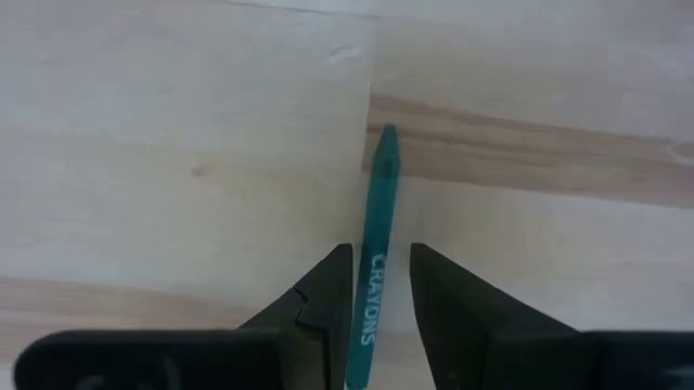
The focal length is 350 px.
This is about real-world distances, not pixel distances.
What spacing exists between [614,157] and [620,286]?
44 mm

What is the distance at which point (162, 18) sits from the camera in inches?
4.01

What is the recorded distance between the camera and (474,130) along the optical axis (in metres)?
0.105

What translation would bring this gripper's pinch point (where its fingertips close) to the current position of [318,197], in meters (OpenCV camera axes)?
(-0.020, -0.019, 0.004)

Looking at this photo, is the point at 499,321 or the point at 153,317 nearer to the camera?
the point at 499,321

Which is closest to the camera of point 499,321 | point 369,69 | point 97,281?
point 499,321

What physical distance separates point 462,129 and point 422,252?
3.9cm

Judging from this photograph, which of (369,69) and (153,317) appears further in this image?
(153,317)

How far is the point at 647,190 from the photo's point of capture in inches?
4.21

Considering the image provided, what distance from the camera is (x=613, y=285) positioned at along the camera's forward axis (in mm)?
115

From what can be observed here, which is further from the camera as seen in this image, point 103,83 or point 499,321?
point 103,83

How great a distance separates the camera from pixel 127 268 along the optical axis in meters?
0.123

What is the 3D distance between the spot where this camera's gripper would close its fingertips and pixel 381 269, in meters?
0.004

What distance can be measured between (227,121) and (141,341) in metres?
0.084

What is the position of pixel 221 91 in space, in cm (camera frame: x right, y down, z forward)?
(-3.8, -3.2, 10.6)

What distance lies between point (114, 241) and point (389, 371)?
0.353ft

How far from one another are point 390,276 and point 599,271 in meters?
0.068

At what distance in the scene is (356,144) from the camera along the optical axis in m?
0.108

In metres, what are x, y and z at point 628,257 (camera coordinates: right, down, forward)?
(0.090, 0.019, 0.113)

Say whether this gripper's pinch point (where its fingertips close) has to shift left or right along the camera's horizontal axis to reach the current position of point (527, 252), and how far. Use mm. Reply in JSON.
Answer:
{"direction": "right", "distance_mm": 48}

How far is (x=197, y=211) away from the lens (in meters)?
0.116

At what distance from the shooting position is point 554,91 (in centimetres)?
10.1

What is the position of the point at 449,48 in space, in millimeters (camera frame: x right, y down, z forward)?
(29, -43, 100)

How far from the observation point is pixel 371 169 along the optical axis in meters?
0.109

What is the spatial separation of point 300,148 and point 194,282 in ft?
0.200

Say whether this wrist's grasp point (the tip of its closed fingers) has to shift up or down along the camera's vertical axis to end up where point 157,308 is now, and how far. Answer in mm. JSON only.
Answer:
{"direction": "down", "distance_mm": 21}

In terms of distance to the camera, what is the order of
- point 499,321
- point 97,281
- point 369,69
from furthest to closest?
1. point 97,281
2. point 369,69
3. point 499,321
